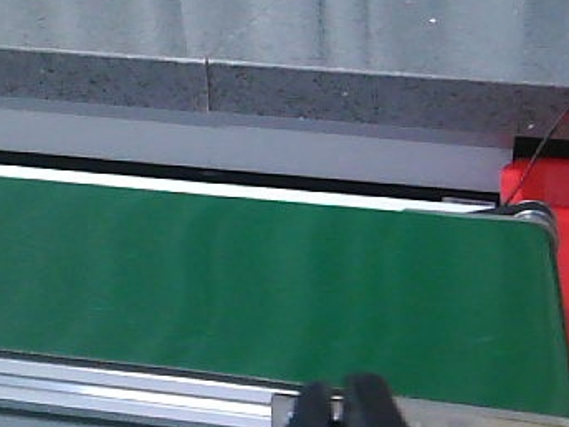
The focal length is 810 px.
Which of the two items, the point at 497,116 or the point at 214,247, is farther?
the point at 497,116

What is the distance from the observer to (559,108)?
0.532 m

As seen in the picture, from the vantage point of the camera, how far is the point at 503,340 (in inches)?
12.57

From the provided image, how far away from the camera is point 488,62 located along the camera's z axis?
572 mm

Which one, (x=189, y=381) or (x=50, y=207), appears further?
(x=50, y=207)

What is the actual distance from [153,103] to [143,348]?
0.317 meters

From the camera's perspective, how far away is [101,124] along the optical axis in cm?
63.8

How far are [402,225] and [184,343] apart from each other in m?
0.138

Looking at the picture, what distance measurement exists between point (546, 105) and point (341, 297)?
0.261m

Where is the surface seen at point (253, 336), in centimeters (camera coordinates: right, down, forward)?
(-1.2, 4.9, 32.4)

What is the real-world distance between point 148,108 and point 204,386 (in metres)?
0.350

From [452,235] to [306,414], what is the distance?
1.008ft

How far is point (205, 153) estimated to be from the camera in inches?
24.77

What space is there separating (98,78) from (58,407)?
338 mm

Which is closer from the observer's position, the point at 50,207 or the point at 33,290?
the point at 33,290

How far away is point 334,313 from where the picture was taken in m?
0.338

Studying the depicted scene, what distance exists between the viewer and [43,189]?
45.0cm

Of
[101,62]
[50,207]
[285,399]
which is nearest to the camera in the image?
[285,399]

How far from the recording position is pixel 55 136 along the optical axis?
0.653 meters

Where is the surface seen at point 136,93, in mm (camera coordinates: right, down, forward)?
(-107, -87, 603)

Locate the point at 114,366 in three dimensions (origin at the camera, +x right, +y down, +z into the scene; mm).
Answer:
(-63, 57, 310)

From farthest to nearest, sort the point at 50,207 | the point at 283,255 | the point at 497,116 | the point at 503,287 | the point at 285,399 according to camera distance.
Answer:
the point at 497,116 > the point at 50,207 > the point at 283,255 > the point at 503,287 > the point at 285,399

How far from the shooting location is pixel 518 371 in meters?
0.300
